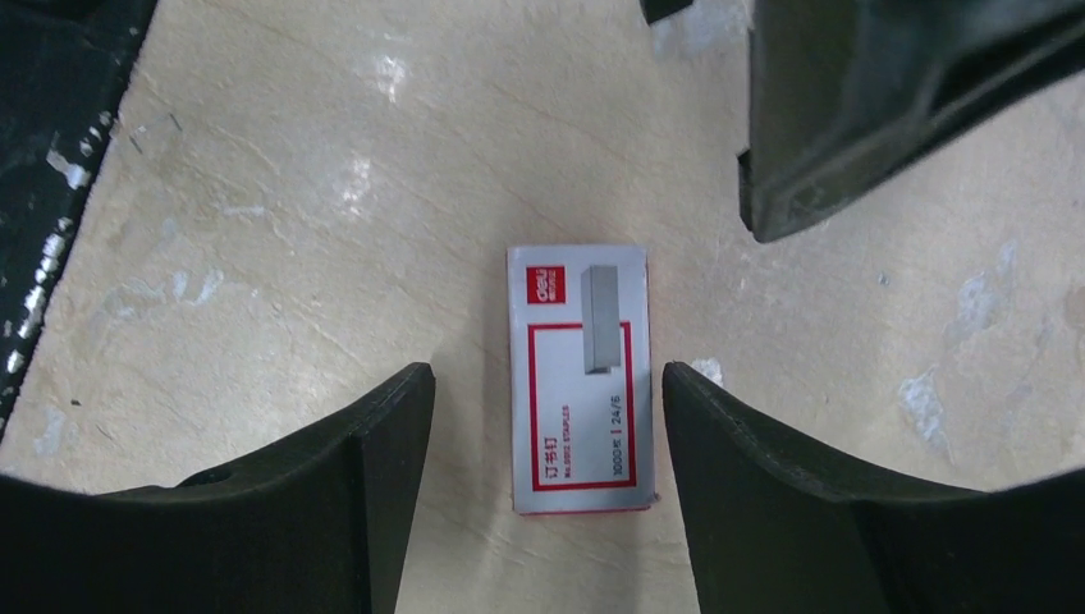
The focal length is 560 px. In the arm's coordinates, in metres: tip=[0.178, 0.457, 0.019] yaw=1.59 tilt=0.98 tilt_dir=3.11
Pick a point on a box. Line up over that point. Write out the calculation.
Box: at (577, 284)
Going straight down, the gripper lands at: (546, 372)
Gap right in the picture ≈ 0.007 m
Gap up in the picture ≈ 0.023 m
Picture right, in the arm's axes = (cos(yaw), sin(yaw)) = (cos(1.59), sin(1.59)) = (-0.019, 1.000)
Picture up, in the arm's axes = (-sin(yaw), cos(yaw)) = (-1.000, -0.019)
Move = gap right * picture right + gap up * picture up = 0.007 * (-0.019, 1.000) + 0.023 * (-1.000, -0.019) = (-0.023, 0.007) m
New position = tip + move = (0.178, 0.457) + (-0.023, 0.007) = (0.155, 0.464) m
Length of the move = sqrt((-0.023)^2 + 0.007^2) = 0.024 m
Lined up to begin with (within 0.02 m)? 0.024 >= 0.02, so no
